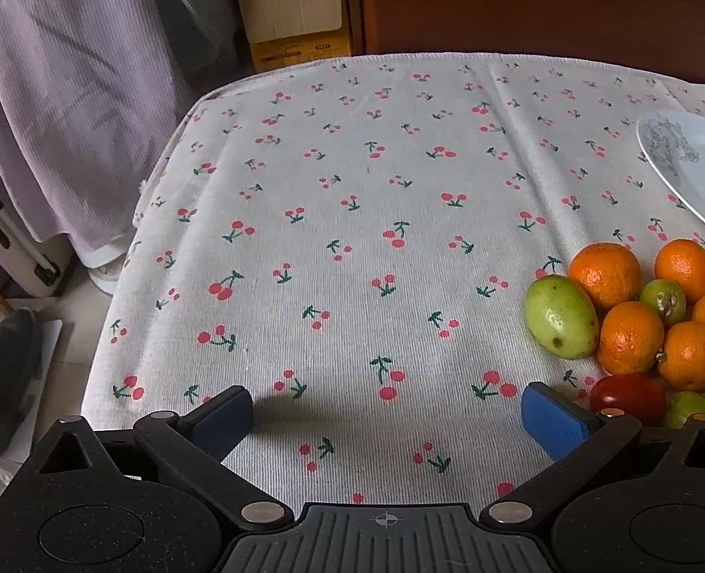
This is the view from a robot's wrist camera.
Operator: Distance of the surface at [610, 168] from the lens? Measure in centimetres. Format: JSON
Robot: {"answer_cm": 23.2}
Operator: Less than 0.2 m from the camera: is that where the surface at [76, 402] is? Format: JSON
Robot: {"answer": false}
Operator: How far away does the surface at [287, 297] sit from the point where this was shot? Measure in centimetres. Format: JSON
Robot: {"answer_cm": 19.2}
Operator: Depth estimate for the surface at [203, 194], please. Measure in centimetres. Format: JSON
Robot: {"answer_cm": 24.6}
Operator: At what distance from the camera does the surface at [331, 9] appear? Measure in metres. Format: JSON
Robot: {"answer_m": 0.421}
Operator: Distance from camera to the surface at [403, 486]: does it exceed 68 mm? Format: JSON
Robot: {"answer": true}
